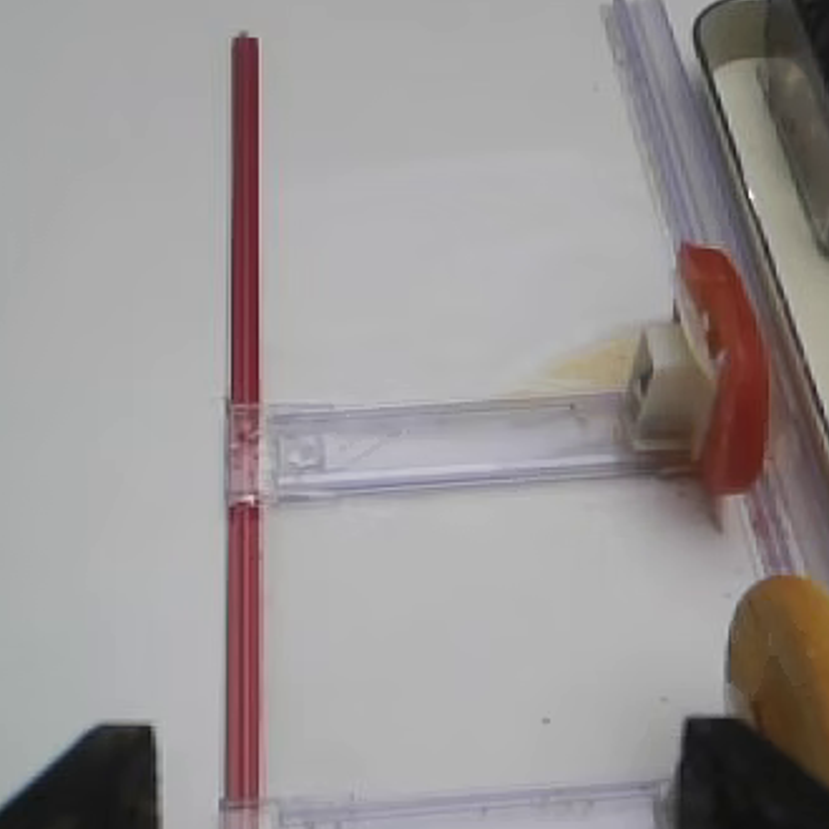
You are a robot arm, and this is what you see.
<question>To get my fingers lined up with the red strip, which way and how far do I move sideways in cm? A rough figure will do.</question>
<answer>left by 5</answer>
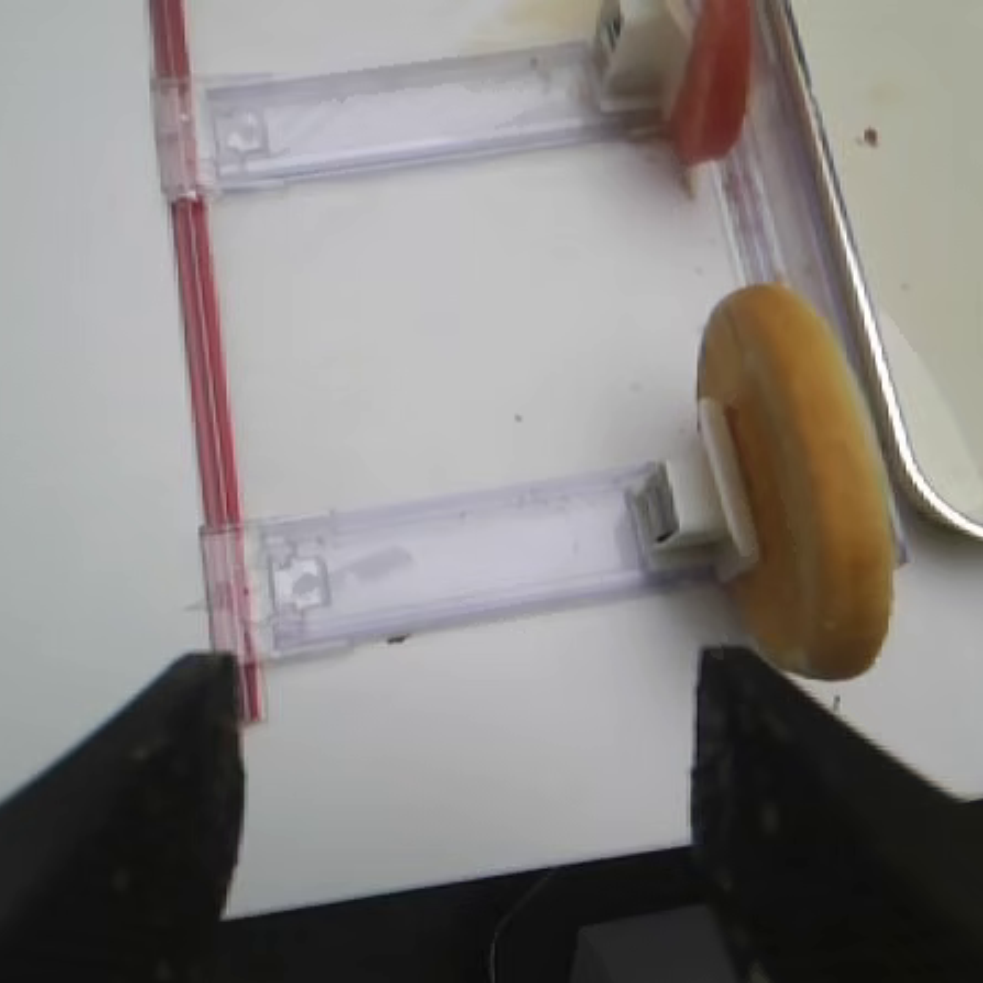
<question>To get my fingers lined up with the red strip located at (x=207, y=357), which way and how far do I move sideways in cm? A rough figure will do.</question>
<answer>left by 7</answer>
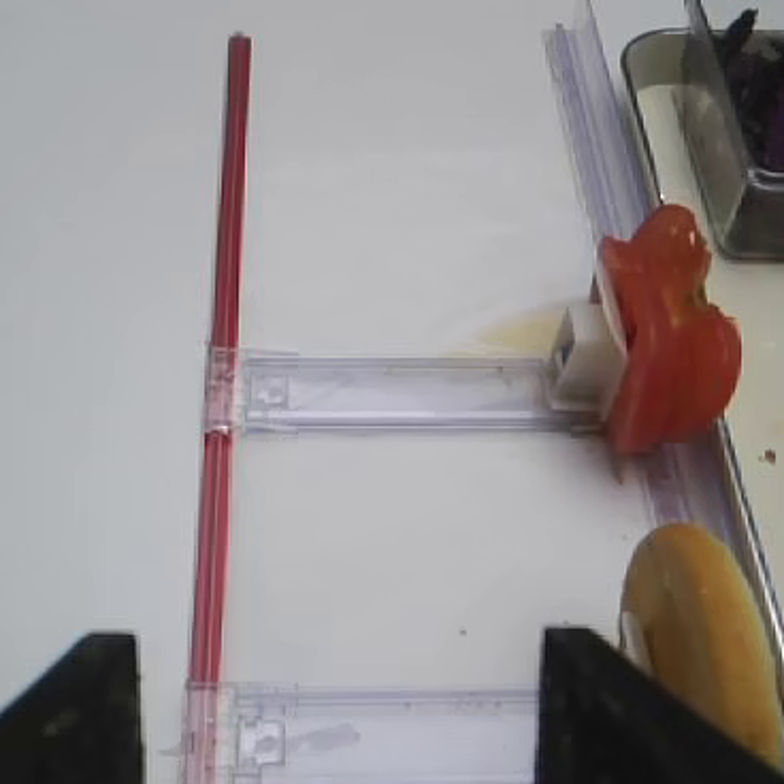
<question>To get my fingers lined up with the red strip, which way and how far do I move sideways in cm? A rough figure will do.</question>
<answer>left by 4</answer>
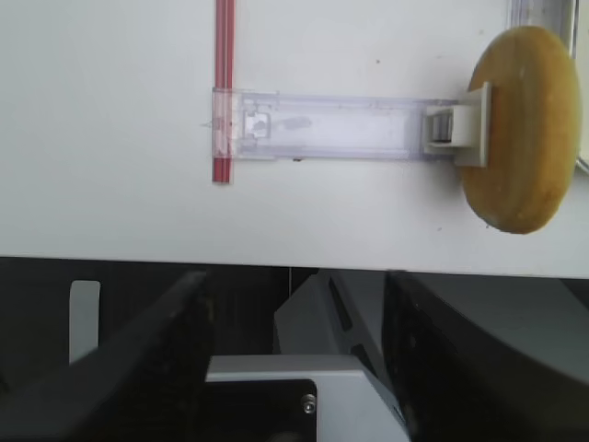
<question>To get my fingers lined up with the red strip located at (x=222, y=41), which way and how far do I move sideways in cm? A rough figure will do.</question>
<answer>left by 4</answer>
